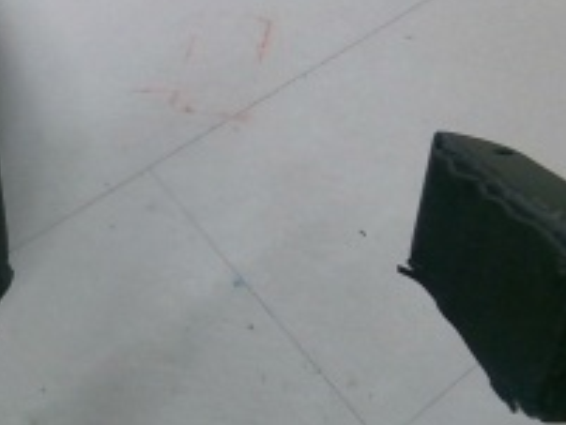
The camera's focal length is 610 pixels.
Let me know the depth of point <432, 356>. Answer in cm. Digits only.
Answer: 15.4
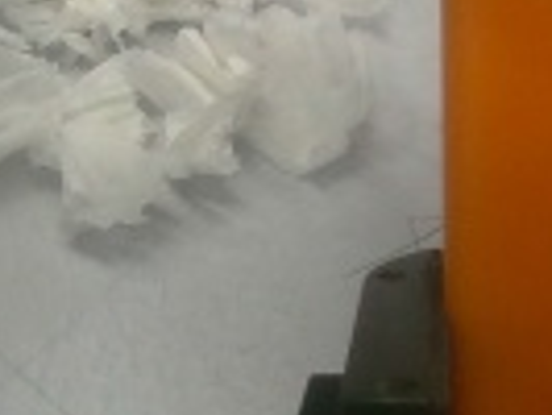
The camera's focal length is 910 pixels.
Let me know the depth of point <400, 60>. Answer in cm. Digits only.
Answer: 22.5
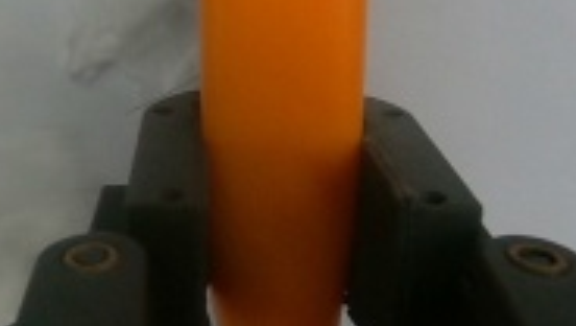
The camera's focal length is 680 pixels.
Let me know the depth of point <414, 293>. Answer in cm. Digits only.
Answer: 8.0
